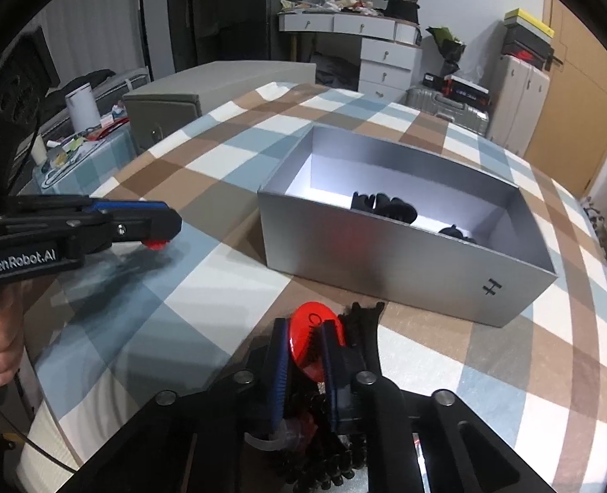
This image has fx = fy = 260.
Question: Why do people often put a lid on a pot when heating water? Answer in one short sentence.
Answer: A lid keeps heat in, so the water boils sooner.

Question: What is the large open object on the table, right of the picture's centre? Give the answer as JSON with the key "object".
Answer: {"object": "box"}

Question: Say whether the open grey box at (403, 258) is located less than 0.2 metres from the camera that shot this.
Answer: yes

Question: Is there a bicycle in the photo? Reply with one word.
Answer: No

Question: Based on this photo, what's the distance between the spot at pixel (154, 83) and the black hair clip at (361, 325) (m)? Number only.
Answer: 0.784

Question: Which is more close to camera, the point at (311, 346) or the black hair clip at (361, 325)?
Answer: point at (311, 346)

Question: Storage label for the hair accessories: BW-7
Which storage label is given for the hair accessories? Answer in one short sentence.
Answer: The storage label for the hair accessories is BW-7.

Question: If I'm looking through this camera, how far away is the spot at pixel (190, 54) (m)? Number only.
Answer: 1.867

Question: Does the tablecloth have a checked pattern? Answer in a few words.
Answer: Yes, it is checked.

